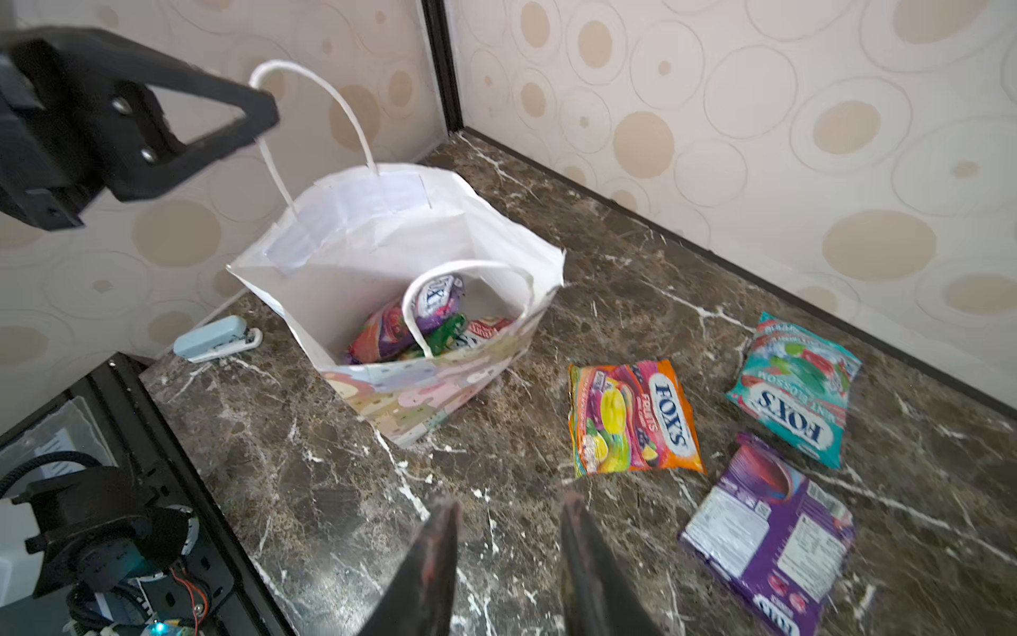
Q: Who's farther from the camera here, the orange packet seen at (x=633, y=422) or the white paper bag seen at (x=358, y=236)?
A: orange packet
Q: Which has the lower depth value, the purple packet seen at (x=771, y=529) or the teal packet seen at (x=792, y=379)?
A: purple packet
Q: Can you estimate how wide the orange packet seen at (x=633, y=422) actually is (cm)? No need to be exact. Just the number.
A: 16
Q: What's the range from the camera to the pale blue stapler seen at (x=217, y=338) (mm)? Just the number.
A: 509
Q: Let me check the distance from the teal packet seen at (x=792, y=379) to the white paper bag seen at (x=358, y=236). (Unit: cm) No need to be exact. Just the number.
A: 52
